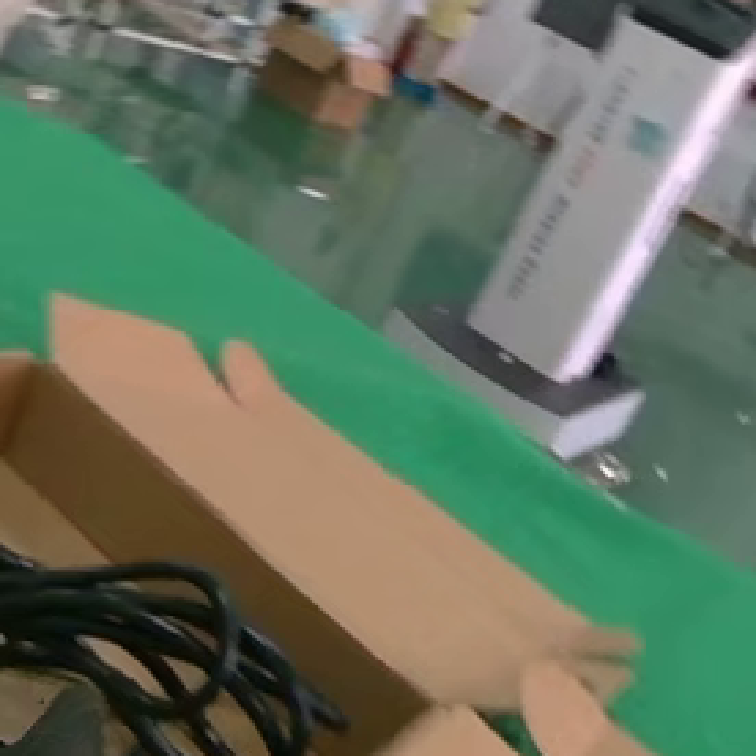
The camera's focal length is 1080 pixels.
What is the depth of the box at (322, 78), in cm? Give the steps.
Real span: about 58.5 cm
Edge pixels: (271, 52), (373, 105)
Span in the image = sqrt((373 - 271)^2 + (105 - 52)^2) = 115 px
Distance = focal length * real span / span in the image = 1080 * 58.5 / 115 = 549.4 cm
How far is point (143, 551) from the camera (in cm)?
45.4
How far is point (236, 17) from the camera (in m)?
5.430
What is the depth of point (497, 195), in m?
5.357
